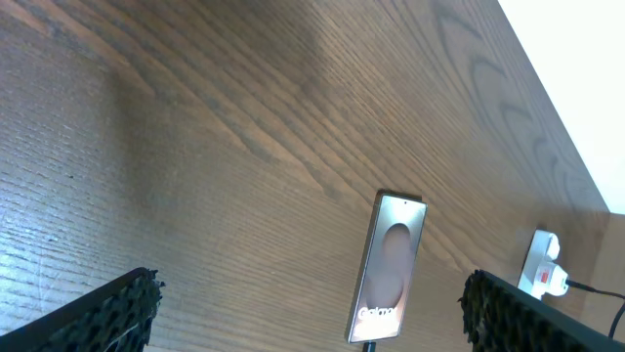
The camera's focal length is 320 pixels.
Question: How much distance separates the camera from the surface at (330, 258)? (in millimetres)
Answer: 314 millimetres

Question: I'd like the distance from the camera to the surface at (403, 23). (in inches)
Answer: 13.2 inches

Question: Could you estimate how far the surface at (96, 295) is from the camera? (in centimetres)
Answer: 7.3 centimetres

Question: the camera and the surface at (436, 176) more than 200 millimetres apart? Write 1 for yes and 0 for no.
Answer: 1

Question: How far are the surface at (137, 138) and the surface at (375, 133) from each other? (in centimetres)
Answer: 21.8 centimetres

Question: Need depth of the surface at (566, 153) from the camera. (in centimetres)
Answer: 63.9 centimetres

